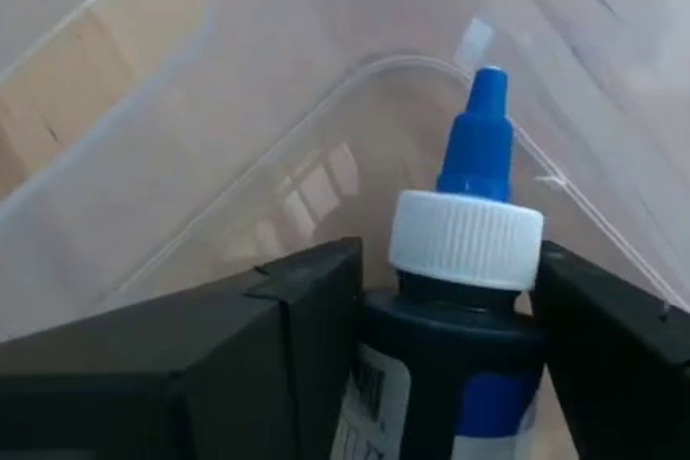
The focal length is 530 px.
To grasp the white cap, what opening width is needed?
1.4 centimetres

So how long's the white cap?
2.5 centimetres

